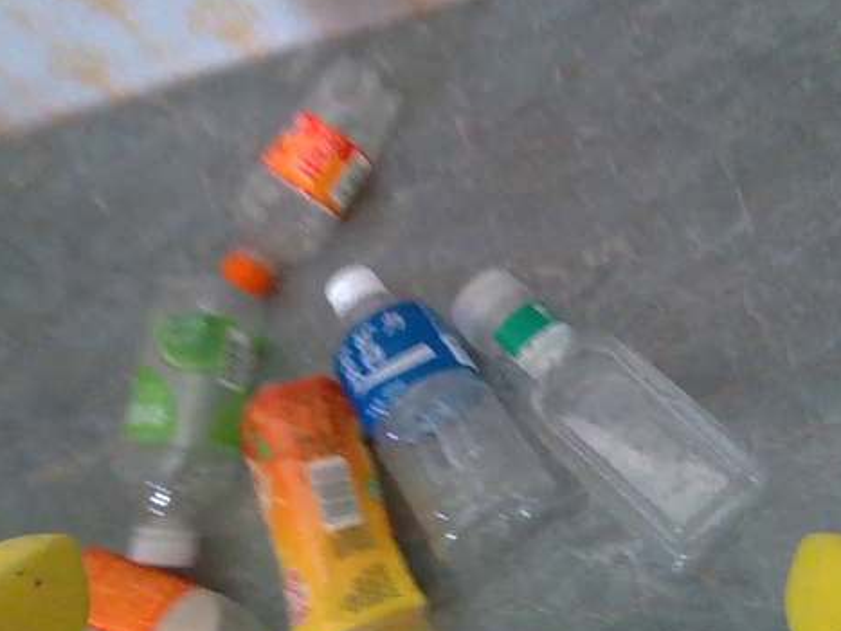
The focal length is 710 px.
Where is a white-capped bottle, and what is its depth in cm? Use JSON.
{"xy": [476, 487], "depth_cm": 31.4}
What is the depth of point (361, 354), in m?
0.344
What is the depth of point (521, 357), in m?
0.333
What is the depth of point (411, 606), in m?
0.316
